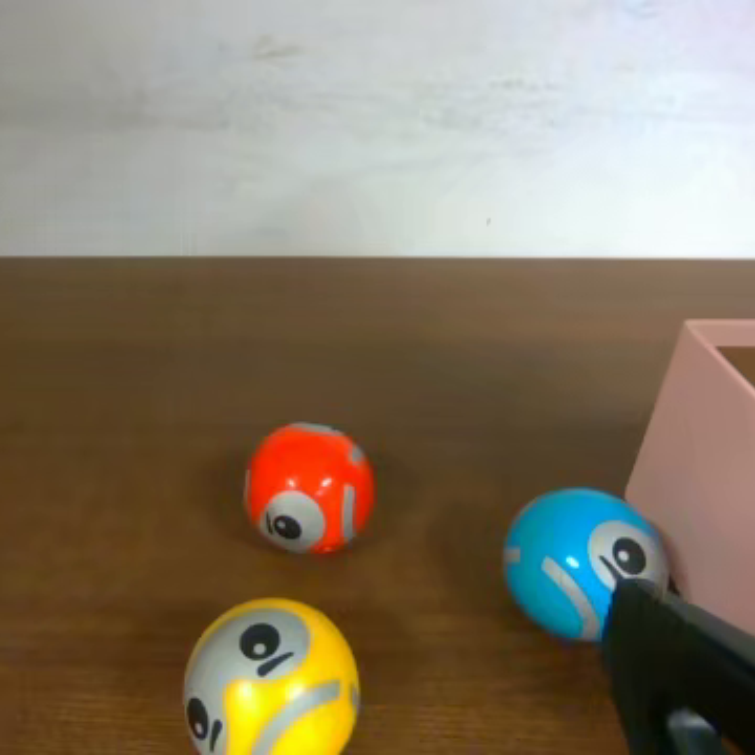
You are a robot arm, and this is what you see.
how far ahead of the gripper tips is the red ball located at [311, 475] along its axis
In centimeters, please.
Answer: 17.2 cm
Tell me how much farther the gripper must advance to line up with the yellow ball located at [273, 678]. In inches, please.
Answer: 2.8 in
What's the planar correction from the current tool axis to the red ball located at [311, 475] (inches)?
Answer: right: 0.4 in; down: 3.6 in
